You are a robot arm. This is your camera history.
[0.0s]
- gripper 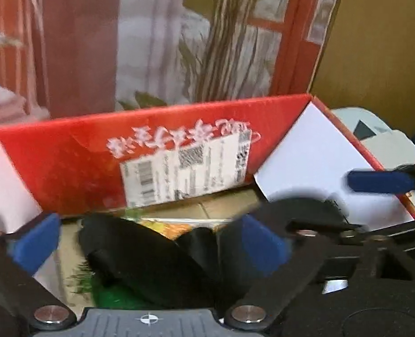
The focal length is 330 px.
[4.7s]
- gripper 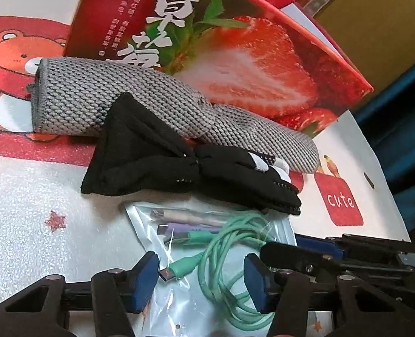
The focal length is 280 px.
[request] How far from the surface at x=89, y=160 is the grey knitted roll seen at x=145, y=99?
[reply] roughly 5.6 cm
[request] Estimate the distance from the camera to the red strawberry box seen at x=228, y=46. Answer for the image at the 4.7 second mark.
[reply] roughly 19.9 cm
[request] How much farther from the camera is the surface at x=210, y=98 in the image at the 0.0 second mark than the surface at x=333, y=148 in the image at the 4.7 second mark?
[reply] 15.1 cm
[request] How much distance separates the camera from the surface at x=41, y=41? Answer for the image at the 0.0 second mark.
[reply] roughly 37.4 cm
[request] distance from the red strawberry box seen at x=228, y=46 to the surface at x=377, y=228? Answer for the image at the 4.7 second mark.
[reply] roughly 34.5 cm
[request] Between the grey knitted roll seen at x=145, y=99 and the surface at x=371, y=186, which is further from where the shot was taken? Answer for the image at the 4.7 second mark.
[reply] the surface at x=371, y=186
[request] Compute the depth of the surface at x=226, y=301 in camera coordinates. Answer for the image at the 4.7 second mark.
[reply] roughly 14.8 cm
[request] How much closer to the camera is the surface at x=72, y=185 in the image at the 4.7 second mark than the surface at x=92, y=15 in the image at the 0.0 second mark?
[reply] 22.6 cm
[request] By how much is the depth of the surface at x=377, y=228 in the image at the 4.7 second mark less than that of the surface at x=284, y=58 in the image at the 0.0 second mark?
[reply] 19.7 cm
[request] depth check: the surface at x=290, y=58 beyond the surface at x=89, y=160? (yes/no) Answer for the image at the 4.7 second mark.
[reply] yes
